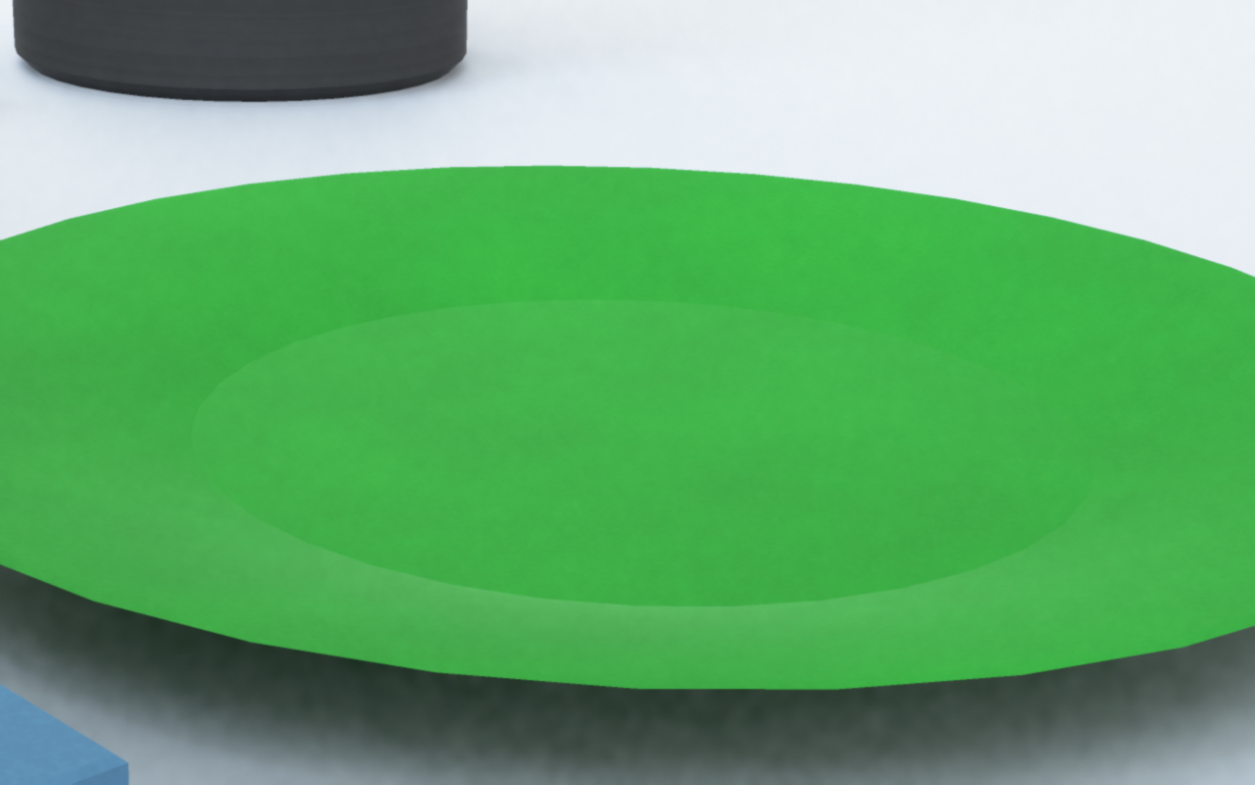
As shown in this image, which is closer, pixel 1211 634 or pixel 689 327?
pixel 1211 634

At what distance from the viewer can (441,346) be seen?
1.262 feet

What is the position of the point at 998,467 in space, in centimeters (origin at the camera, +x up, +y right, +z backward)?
(-1.1, 5.5, -33.9)

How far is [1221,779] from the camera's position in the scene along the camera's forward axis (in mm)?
256

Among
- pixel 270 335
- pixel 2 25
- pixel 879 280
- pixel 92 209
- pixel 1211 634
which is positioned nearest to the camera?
pixel 1211 634

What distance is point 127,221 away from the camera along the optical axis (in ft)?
1.33

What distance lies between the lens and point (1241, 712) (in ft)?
0.90

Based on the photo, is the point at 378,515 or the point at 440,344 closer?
the point at 378,515

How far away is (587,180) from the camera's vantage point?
452 millimetres

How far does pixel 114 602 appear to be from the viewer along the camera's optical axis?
0.25 m

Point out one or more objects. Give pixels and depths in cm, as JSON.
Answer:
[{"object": "plate", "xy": [631, 427], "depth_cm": 35.0}]

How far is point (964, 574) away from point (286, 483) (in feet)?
0.32

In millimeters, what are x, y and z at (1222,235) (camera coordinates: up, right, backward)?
(34, 130, -495)

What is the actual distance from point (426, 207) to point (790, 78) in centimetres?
23.8

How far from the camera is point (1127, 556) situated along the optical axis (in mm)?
291

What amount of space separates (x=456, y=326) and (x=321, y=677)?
0.434 ft

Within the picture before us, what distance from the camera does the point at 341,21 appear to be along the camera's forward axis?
589 millimetres

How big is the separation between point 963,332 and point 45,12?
0.30 m
